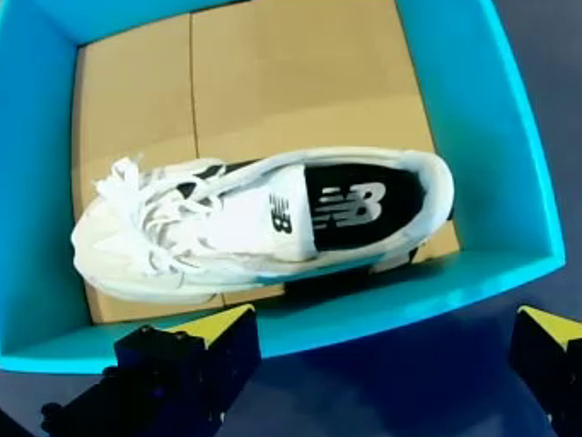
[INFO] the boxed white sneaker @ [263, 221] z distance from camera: 20.2 centimetres
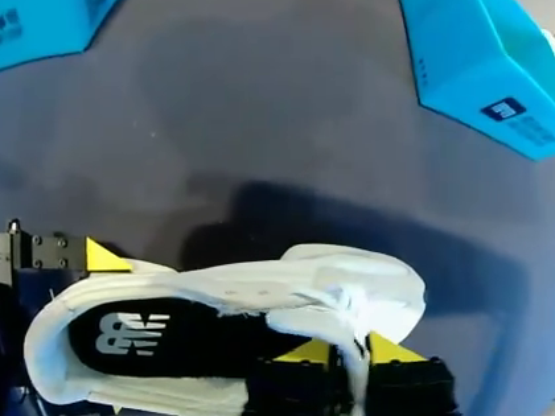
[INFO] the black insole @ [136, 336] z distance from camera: 15.9 centimetres
